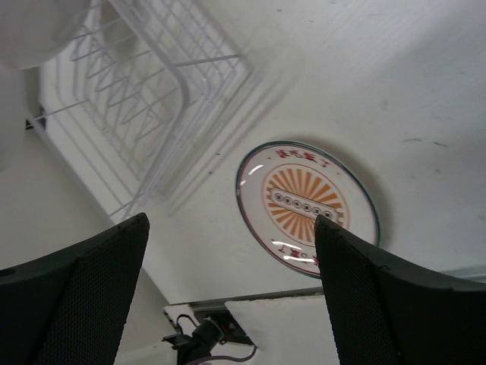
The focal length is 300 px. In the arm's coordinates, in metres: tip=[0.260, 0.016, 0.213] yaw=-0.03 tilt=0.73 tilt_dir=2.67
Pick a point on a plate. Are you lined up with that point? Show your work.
Plate: at (291, 182)
Spot straight below the gripper: (371, 110)
Gap right in the image ≈ -0.072 m
Gap up in the image ≈ -0.108 m
Image right, in the arm's axes = (cos(yaw), sin(yaw)) = (cos(-0.03), sin(-0.03)) = (1.000, -0.030)
Image up, in the arm's axes = (-sin(yaw), cos(yaw)) = (0.030, 1.000)
Move = gap right × image right + gap up × image up = -0.072 × (1.000, -0.030) + (-0.108) × (0.030, 1.000) = (-0.075, -0.106) m
Target = tip + move = (0.260, 0.016) + (-0.075, -0.106) = (0.185, -0.090) m
Length of the move = √((-0.075)² + (-0.106)²) = 0.130 m
Lined up (within 0.02 m)? 0.130 ≥ 0.02, so no
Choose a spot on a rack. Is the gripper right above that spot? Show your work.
Rack: at (132, 95)
Spot straight below the gripper: (371, 110)
Gap right in the image ≈ -0.398 m
Gap up in the image ≈ -0.064 m (as if seen from straight overhead; perspective puts the point's pixel above the landing spot)
Image right, in the arm's axes = (cos(yaw), sin(yaw)) = (cos(-0.03), sin(-0.03)) = (1.000, -0.030)
Image up, in the arm's axes = (-sin(yaw), cos(yaw)) = (0.030, 1.000)
Move = gap right × image right + gap up × image up = -0.398 × (1.000, -0.030) + (-0.064) × (0.030, 1.000) = (-0.400, -0.052) m
Target = tip + move = (0.260, 0.016) + (-0.400, -0.052) = (-0.140, -0.036) m
Length of the move = √((-0.400)² + (-0.052)²) = 0.403 m
Lined up (within 0.02 m)? 0.403 ≥ 0.02, so no
